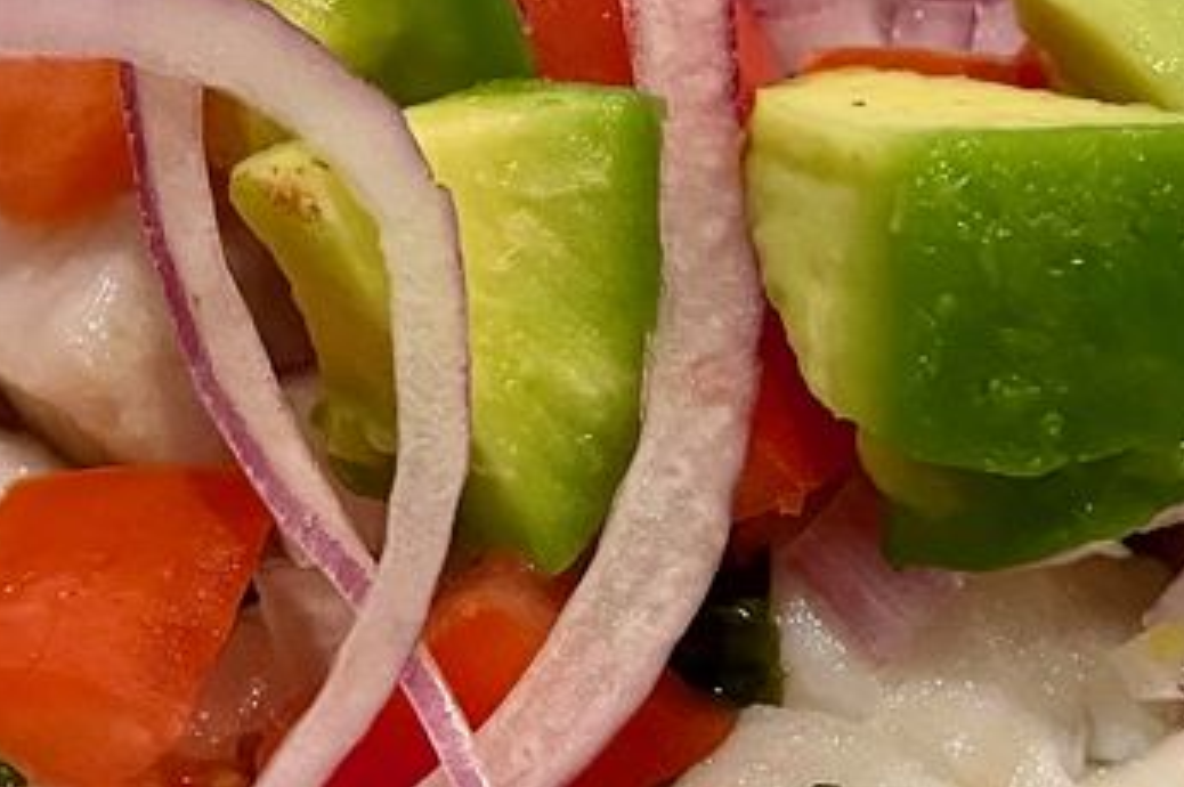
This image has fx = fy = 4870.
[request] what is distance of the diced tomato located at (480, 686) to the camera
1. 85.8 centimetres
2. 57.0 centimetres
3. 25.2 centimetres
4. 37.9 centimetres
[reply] 3.
